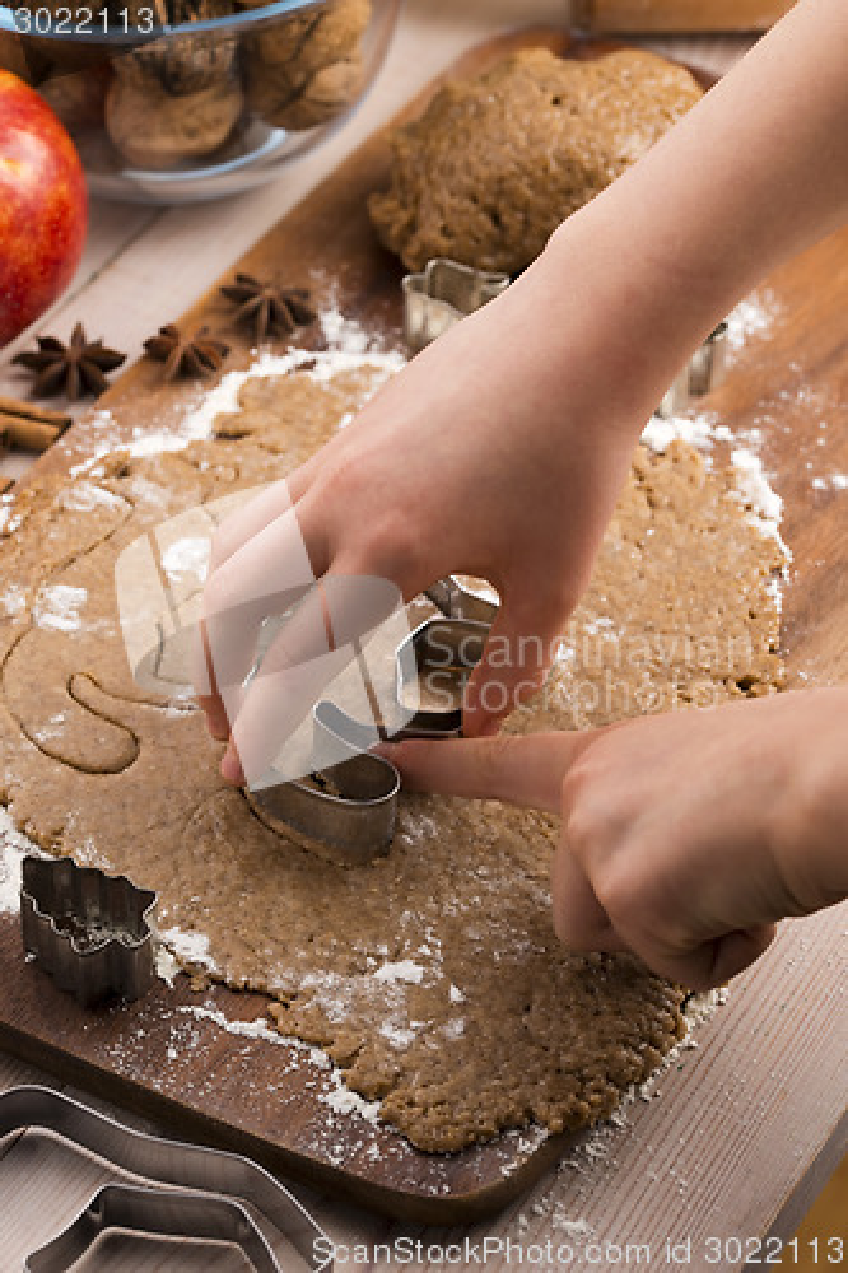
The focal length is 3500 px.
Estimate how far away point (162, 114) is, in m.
0.937
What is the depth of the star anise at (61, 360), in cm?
93.1
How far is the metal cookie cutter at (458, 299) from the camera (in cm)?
93.8
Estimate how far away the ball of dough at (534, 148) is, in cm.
94.4
